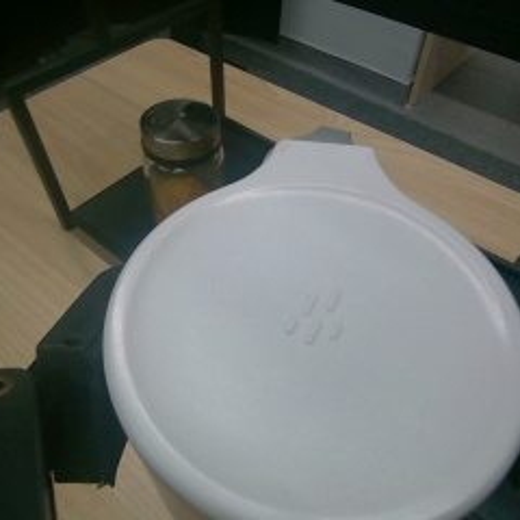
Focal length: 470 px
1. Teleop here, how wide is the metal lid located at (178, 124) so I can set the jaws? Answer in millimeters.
54 millimeters
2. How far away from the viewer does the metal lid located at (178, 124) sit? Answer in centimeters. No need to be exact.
33 centimeters
